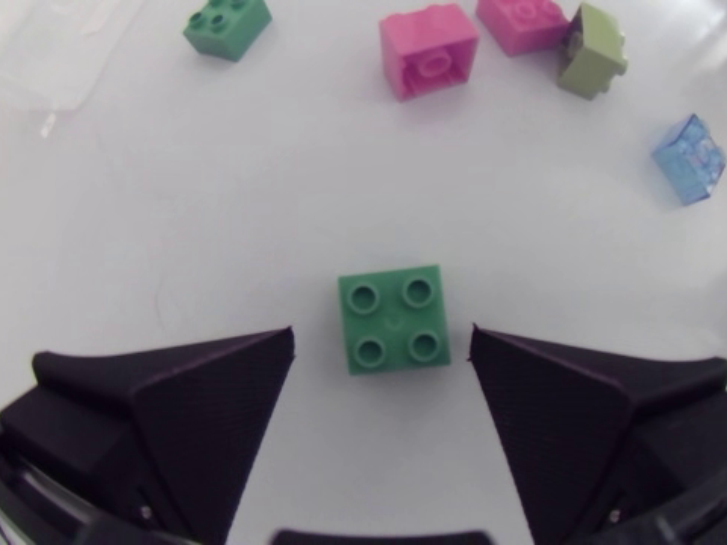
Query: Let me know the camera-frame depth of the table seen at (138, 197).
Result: Approx. 137 mm
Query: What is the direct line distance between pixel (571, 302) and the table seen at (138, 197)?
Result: Approx. 195 mm
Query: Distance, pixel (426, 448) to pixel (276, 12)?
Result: Approx. 212 mm
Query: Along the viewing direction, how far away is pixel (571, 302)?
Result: Approx. 115 mm
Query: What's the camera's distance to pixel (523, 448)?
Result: Approx. 70 mm
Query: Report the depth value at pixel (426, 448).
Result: Approx. 118 mm
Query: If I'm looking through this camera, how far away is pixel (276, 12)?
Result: Approx. 135 mm
